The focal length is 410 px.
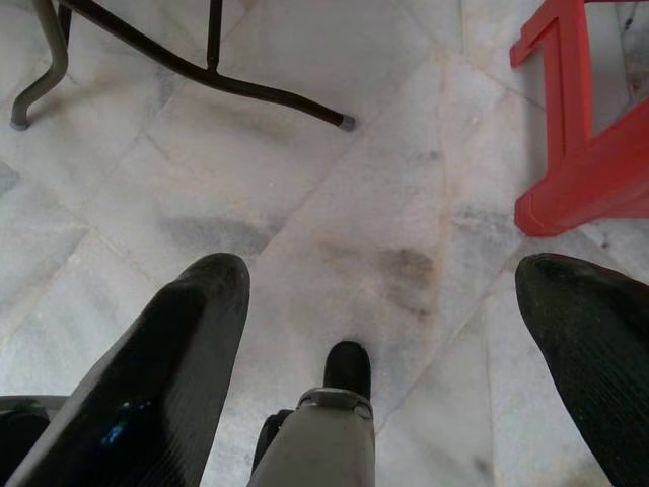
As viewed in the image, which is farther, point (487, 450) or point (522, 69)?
point (522, 69)

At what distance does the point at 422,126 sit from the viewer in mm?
691

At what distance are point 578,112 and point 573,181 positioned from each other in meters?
0.088

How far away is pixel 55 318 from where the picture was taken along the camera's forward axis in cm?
69.9

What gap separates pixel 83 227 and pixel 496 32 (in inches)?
31.40

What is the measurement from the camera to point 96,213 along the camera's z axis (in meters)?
0.724

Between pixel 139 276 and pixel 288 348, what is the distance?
28.2 centimetres

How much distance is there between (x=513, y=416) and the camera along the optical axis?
607 millimetres

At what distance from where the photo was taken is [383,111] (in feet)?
2.306

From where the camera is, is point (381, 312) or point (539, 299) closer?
point (539, 299)

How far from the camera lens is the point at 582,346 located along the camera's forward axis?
75 millimetres

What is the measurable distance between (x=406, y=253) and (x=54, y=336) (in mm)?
606

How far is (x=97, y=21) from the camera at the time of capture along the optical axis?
0.470 m

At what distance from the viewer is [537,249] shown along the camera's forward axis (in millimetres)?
637

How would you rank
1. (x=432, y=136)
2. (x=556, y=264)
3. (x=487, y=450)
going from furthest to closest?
1. (x=432, y=136)
2. (x=487, y=450)
3. (x=556, y=264)

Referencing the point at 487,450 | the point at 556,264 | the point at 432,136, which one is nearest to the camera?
the point at 556,264

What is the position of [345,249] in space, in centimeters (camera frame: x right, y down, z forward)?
(3.3, 1.4, 66.7)

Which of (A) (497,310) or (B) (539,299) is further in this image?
(A) (497,310)

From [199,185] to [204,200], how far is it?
29mm

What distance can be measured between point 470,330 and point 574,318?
23.29 inches

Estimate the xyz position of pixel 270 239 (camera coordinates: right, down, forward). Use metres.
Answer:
(-0.090, -0.001, 0.682)

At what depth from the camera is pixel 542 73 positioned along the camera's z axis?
69.0 cm

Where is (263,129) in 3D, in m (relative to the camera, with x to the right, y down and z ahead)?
(-0.107, -0.194, 0.717)
